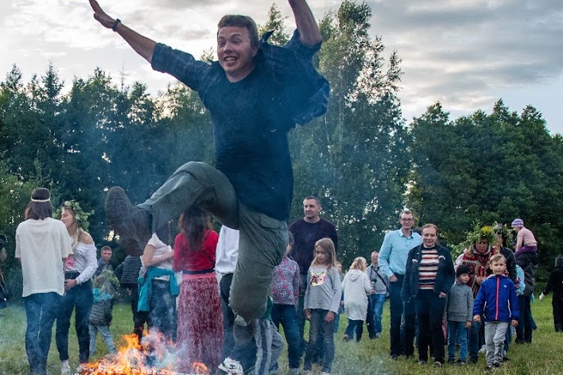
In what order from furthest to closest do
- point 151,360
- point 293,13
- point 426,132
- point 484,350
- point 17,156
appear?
1. point 426,132
2. point 17,156
3. point 484,350
4. point 151,360
5. point 293,13

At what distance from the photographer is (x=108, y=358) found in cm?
611

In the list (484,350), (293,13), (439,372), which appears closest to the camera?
(293,13)

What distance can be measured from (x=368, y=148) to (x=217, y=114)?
32.8 meters

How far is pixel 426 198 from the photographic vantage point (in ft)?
160

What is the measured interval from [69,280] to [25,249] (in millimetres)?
861

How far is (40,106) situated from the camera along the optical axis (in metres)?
41.8

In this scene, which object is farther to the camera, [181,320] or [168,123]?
[168,123]

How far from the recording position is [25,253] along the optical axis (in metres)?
9.50

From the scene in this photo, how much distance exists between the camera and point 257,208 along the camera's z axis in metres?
5.30

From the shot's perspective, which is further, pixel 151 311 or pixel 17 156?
pixel 17 156

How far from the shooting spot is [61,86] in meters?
43.8

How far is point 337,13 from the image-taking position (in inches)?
1464

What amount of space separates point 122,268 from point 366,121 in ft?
86.7

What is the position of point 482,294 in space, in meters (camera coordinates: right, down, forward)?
(2.90, 1.54, 10.93)

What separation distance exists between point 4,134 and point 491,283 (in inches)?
1414

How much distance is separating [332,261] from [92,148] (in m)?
33.1

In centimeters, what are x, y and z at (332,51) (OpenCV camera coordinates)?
(242, -627, 3656)

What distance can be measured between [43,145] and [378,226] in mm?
17176

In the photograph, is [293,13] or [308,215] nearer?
[293,13]

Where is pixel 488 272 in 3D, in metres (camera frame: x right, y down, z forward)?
(3.52, 1.43, 12.87)

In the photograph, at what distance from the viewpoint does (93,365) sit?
607 centimetres

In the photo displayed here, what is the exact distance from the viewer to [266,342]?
810cm
